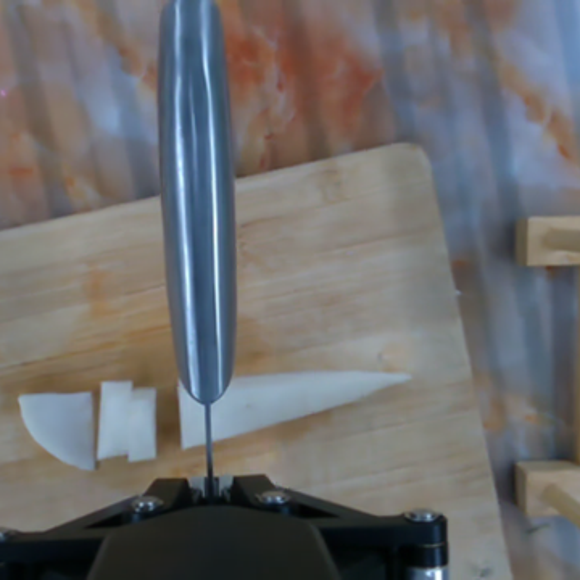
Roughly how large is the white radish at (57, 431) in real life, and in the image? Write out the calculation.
Physical size: about 2.8 cm
Edge pixels: (56, 393), (58, 457)
Size in pixels = sqrt((58 - 56)^2 + (457 - 393)^2) = 64 px
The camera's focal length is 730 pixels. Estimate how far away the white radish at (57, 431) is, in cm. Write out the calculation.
Depth = focal length * physical size / size in pixels = 730 * 2.8 / 64 = 31.9 cm
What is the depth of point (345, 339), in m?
0.321
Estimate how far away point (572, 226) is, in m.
0.317
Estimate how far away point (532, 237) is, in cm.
32.2
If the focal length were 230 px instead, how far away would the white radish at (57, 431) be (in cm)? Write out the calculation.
Depth = focal length * physical size / size in pixels = 230 * 2.8 / 64 = 10.1 cm
